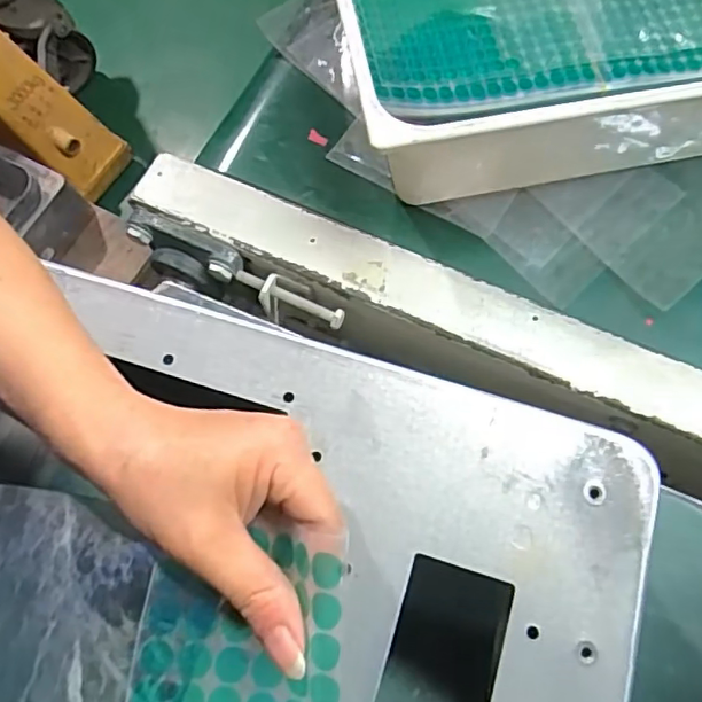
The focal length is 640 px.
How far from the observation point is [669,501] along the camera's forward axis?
0.404m

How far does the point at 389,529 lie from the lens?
284mm

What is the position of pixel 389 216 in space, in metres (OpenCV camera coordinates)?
(0.030, -0.101, 0.466)

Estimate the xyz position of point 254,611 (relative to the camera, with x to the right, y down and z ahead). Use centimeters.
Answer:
(-3.1, 8.7, 23.2)

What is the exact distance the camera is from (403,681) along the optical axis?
1.289ft

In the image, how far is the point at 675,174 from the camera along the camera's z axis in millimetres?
459

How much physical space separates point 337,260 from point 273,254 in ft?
0.152

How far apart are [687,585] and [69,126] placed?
49.69 inches

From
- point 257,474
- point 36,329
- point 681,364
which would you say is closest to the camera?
point 257,474

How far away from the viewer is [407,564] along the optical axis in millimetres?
279

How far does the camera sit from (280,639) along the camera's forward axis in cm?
23.1

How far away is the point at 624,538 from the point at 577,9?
0.429 meters

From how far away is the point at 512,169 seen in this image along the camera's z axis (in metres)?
0.416

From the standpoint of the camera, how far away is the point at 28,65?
1.182 metres

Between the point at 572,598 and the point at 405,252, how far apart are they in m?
0.256

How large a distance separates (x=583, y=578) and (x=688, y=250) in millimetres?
270

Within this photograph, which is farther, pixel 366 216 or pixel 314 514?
pixel 366 216

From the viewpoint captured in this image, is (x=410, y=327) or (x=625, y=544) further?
(x=410, y=327)

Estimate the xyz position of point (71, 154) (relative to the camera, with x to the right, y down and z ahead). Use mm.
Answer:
(-537, -385, 1253)

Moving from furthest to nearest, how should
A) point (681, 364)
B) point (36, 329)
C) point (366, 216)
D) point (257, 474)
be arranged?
point (366, 216)
point (681, 364)
point (36, 329)
point (257, 474)

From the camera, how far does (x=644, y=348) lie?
16.63 inches

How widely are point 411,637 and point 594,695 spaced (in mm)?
150

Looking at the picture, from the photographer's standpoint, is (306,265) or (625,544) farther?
(306,265)
